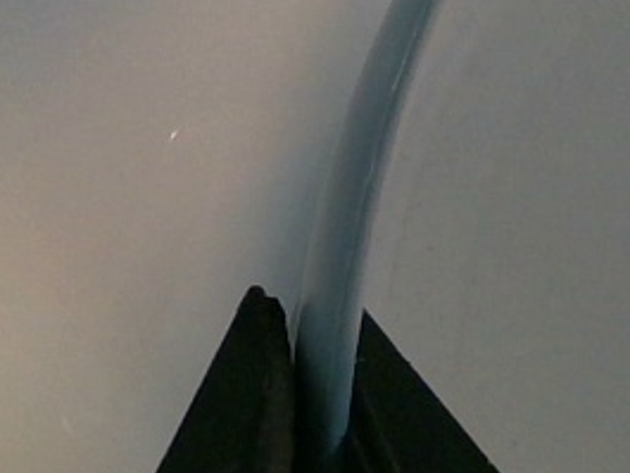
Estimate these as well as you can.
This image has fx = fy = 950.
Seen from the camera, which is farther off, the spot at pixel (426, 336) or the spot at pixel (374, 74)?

the spot at pixel (426, 336)

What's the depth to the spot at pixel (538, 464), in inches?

5.5 inches

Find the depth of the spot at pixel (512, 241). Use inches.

5.2 inches

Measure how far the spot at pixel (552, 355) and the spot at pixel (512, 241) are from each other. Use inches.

0.7 inches

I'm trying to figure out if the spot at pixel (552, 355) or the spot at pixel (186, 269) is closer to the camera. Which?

the spot at pixel (552, 355)

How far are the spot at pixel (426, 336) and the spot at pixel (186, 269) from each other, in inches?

12.2 inches

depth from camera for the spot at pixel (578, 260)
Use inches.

5.5 inches

